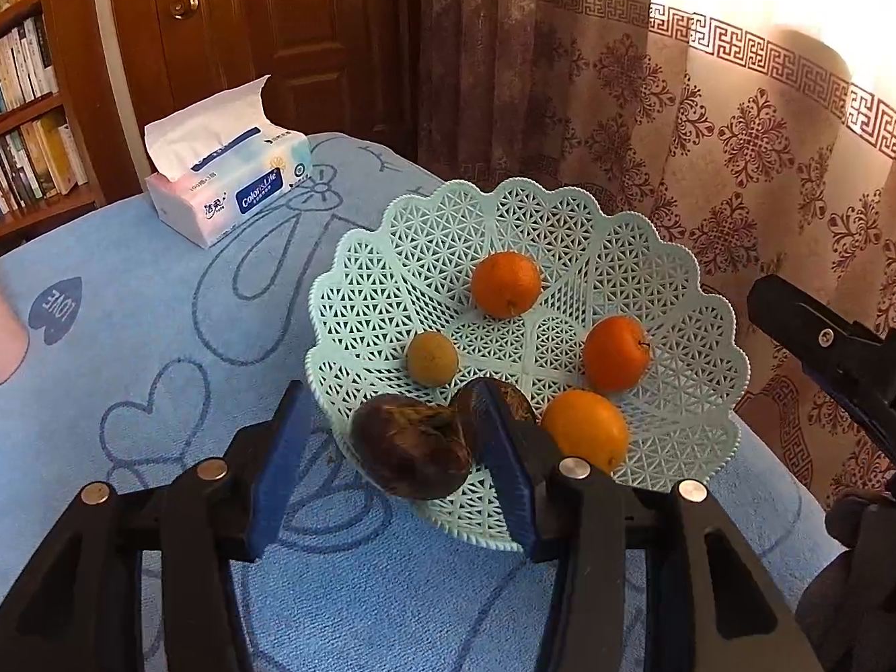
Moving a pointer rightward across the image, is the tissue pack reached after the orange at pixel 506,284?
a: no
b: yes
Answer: a
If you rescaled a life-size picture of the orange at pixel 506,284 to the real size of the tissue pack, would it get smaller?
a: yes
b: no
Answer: b
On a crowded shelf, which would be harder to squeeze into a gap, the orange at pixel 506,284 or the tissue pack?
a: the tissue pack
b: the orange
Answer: a
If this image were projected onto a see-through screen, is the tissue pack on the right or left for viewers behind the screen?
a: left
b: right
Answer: b
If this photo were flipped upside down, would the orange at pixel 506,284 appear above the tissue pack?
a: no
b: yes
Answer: b
